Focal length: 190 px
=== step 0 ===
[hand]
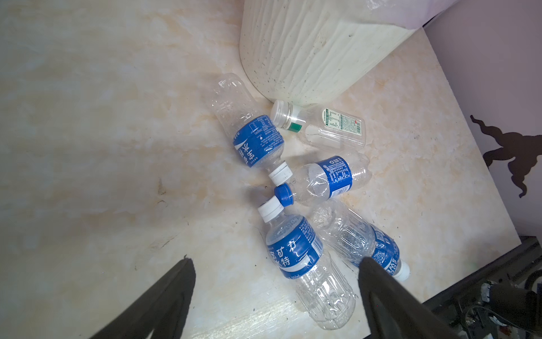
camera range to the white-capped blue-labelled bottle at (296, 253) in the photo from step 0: 22.8 centimeters.
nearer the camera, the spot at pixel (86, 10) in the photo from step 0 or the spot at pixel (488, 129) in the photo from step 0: The spot at pixel (86, 10) in the photo from step 0.
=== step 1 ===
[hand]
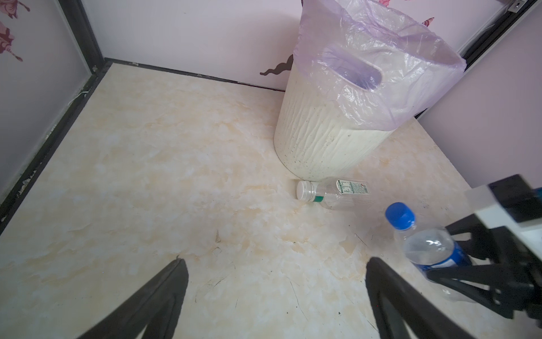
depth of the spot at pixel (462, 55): 68.7 centimeters.
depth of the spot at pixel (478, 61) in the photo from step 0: 57.0 centimeters.
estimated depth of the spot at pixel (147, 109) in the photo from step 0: 27.1 centimeters.
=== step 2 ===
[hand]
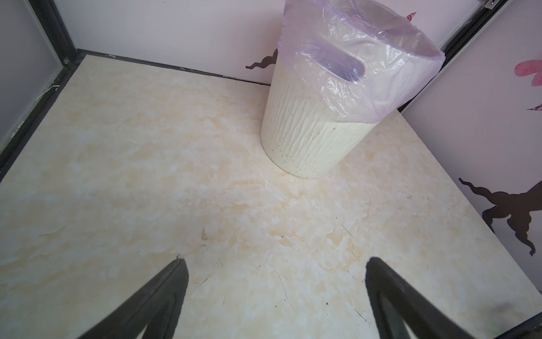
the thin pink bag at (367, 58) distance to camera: 22.7 centimeters.
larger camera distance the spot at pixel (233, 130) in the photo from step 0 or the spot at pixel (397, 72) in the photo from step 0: The spot at pixel (397, 72) in the photo from step 0.
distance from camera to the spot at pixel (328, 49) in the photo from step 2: 24.1 centimeters.
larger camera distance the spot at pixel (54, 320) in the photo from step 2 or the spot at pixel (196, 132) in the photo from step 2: The spot at pixel (196, 132) in the photo from step 2.
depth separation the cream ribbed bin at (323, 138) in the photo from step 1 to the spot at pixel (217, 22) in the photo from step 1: 16.3 centimeters.
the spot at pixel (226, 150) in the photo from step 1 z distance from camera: 45.0 centimeters.
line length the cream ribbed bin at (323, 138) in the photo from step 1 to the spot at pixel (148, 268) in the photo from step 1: 34.2 centimeters.
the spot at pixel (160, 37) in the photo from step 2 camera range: 51.4 centimeters.
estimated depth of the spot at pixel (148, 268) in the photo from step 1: 29.3 centimeters.
